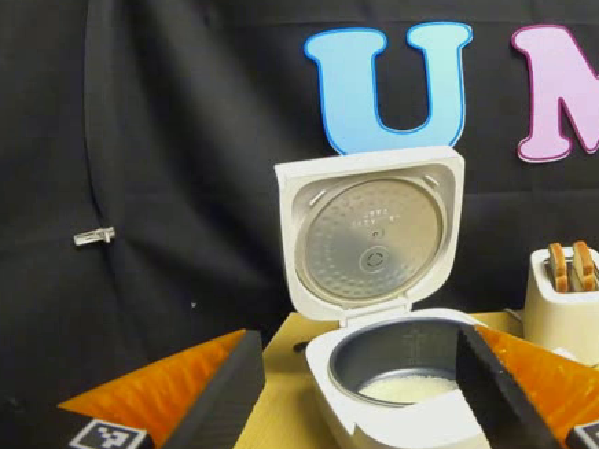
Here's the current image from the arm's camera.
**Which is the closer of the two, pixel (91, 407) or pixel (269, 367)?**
Pixel (91, 407).

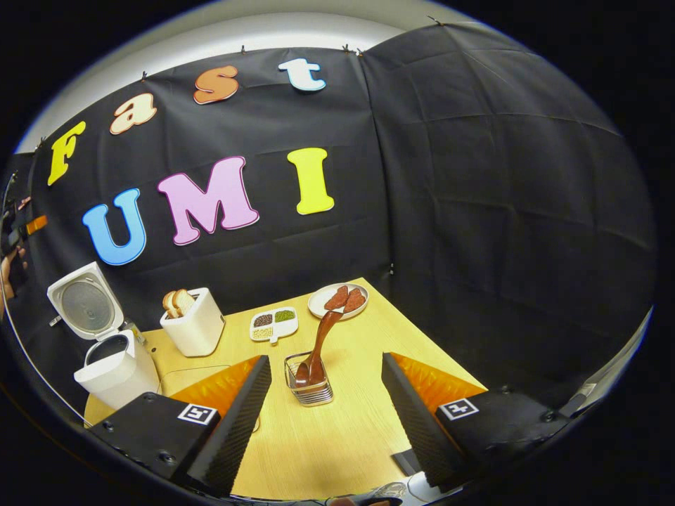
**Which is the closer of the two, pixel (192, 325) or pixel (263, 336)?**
Pixel (192, 325).

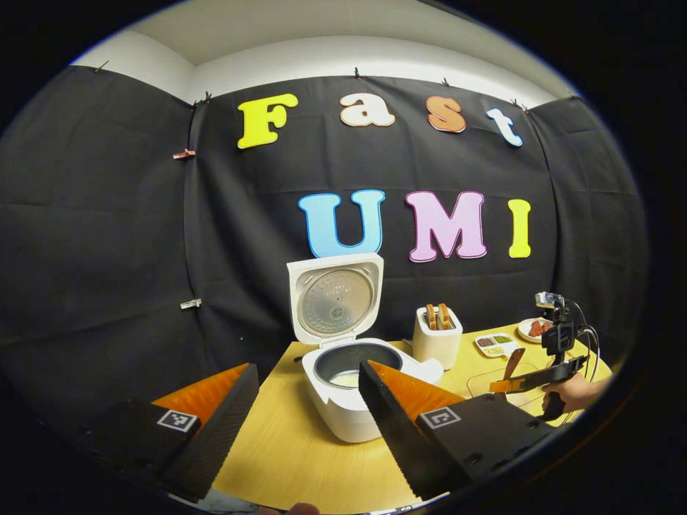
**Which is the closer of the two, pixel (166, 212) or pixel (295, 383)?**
Pixel (295, 383).

